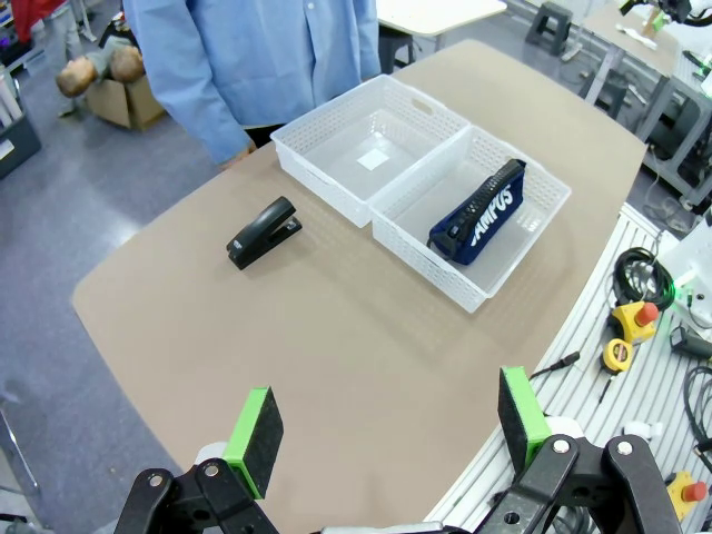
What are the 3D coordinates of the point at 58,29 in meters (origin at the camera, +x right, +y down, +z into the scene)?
(-1.949, -1.585, 1.727)

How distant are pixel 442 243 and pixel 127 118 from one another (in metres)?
2.205

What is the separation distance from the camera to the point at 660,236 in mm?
847

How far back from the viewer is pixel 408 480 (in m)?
0.444

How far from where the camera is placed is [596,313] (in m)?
0.740

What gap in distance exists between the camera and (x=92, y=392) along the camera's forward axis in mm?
1305

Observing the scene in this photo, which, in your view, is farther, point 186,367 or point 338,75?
point 338,75

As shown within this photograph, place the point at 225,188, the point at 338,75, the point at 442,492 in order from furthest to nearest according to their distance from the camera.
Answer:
the point at 338,75
the point at 225,188
the point at 442,492

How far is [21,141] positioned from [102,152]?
72.7cm

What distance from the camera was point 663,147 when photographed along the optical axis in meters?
2.017

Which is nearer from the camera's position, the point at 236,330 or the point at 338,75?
the point at 236,330

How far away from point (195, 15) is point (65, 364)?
149.2cm

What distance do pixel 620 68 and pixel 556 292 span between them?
12.641ft

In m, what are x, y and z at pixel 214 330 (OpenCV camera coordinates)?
(-0.198, 0.078, 0.526)

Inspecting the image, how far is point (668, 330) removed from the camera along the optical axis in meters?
0.716

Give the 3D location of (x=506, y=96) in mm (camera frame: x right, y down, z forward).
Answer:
(359, -430, 869)

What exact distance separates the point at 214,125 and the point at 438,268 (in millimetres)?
466

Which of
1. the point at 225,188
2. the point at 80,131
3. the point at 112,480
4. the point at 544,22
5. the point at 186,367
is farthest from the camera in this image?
the point at 544,22

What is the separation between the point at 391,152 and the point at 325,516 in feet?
1.981

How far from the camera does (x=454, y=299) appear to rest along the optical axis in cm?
57.1

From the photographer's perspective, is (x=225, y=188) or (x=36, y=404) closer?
(x=225, y=188)

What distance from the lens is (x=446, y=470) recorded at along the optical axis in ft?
1.481

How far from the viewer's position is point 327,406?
0.486 meters
